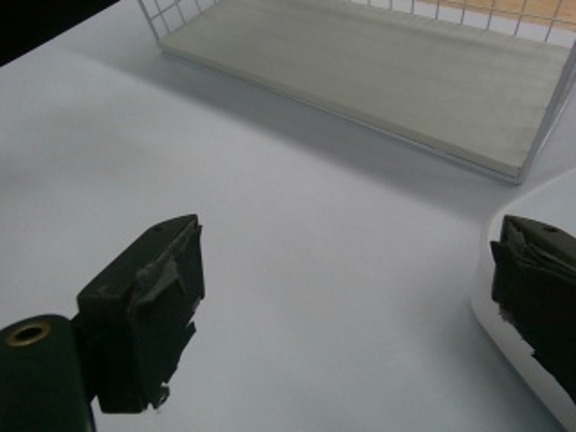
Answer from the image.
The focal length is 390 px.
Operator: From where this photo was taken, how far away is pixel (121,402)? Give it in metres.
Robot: 0.071m
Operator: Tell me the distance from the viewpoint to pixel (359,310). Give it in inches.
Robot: 9.1in
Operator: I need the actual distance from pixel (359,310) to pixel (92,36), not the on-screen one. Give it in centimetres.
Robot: 48.2cm
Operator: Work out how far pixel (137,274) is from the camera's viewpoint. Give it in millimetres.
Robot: 73mm
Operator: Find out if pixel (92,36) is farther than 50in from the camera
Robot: No
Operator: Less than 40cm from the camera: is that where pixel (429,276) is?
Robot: Yes
